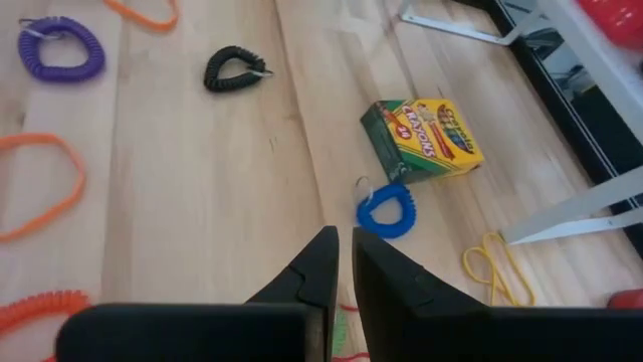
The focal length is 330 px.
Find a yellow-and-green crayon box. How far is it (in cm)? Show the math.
Location: (420, 136)
Edges: (404, 101), (439, 175)
Size in the image = √((439 - 404)² + (175 - 101)²) = 82 px
Real size ≈ 7.4 cm
Distance from the camera = focal length · real size / size in the image = 330 · 7.4 / 82 = 29.8 cm
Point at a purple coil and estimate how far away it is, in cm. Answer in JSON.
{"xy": [56, 74], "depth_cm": 21.1}
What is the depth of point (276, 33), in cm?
31.7
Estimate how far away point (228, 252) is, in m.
0.204
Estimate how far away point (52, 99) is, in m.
0.207
